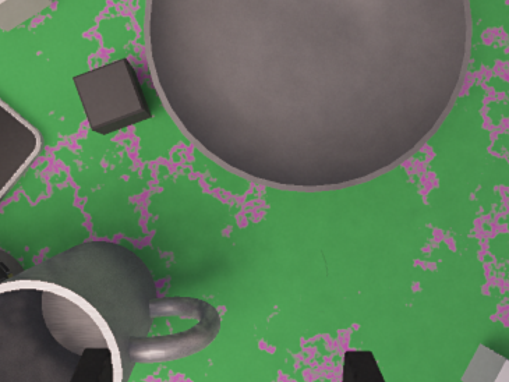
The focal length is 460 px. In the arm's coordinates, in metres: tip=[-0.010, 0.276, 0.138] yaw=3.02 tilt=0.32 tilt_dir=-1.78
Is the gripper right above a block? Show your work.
Block: at (112, 96)
Spot straight below the gripper: (219, 260)
Gap right in the picture: about -0.058 m
Gap up in the picture: about 0.092 m
Picture right, in the arm's axes = (cos(yaw), sin(yaw)) = (cos(3.02), sin(3.02)) = (-0.993, 0.121)
Picture up, in the arm's axes = (-sin(yaw), cos(yaw)) = (-0.121, -0.993)
Move = gap right * picture right + gap up * picture up = -0.058 * (-0.993, 0.121) + 0.092 * (-0.121, -0.993) = (0.046, -0.098) m
Goal = tip + move = (-0.010, 0.276) + (0.046, -0.098) = (0.036, 0.178) m
Length of the move = sqrt(0.046^2 + (-0.098)^2) = 0.108 m
Lined up (within 0.02 m)? 0.108 >= 0.02, so no
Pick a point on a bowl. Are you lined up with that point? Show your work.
Bowl: at (307, 29)
Spot straight below the gripper: (219, 260)
Gap right in the picture: about 0.052 m
Gap up in the picture: about 0.136 m
Picture right, in the arm's axes = (cos(yaw), sin(yaw)) = (cos(3.02), sin(3.02)) = (-0.993, 0.121)
Picture up, in the arm's axes = (-sin(yaw), cos(yaw)) = (-0.121, -0.993)
Move = gap right * picture right + gap up * picture up = 0.052 * (-0.993, 0.121) + 0.136 * (-0.121, -0.993) = (-0.068, -0.129) m
Goal = tip + move = (-0.010, 0.276) + (-0.068, -0.129) = (-0.078, 0.147) m
Length of the move = sqrt((-0.068)^2 + (-0.129)^2) = 0.146 m
Lined up (within 0.02 m)? 0.146 >= 0.02, so no
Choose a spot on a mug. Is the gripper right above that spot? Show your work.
Mug: at (42, 342)
Spot straight below the gripper: (219, 260)
Gap right in the picture: about -0.097 m
Gap up in the picture: about -0.041 m
Picture right, in the arm's axes = (cos(yaw), sin(yaw)) = (cos(3.02), sin(3.02)) = (-0.993, 0.121)
Picture up, in the arm's axes = (-sin(yaw), cos(yaw)) = (-0.121, -0.993)
Move = gap right * picture right + gap up * picture up = -0.097 * (-0.993, 0.121) + (-0.041) * (-0.121, -0.993) = (0.101, 0.029) m
Goal = tip + move = (-0.010, 0.276) + (0.101, 0.029) = (0.091, 0.305) m
Length of the move = sqrt(0.101^2 + 0.029^2) = 0.105 m
Lined up (within 0.02 m)? 0.105 >= 0.02, so no
